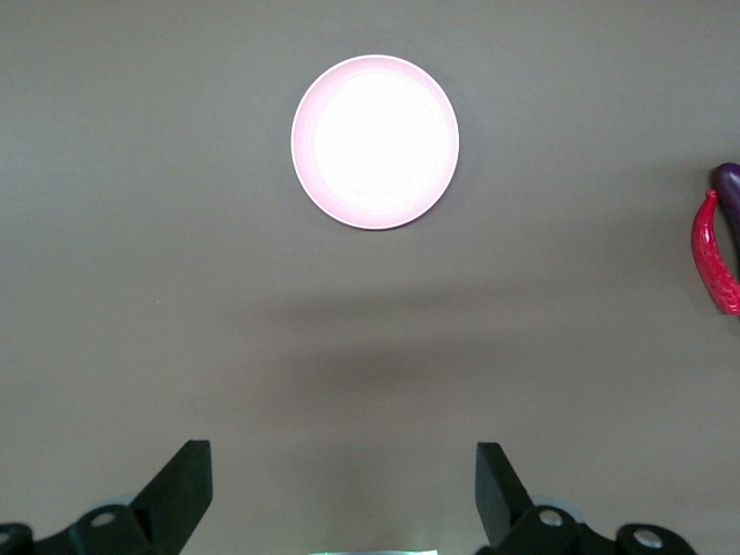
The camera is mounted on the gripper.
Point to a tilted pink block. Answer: Tilted pink block not found.
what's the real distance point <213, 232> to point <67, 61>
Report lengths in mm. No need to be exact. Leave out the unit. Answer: 266
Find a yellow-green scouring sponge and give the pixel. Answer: Not found.
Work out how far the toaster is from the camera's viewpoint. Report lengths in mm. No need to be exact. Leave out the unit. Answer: Toaster not visible.
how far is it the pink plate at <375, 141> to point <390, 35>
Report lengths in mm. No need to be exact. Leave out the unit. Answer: 124
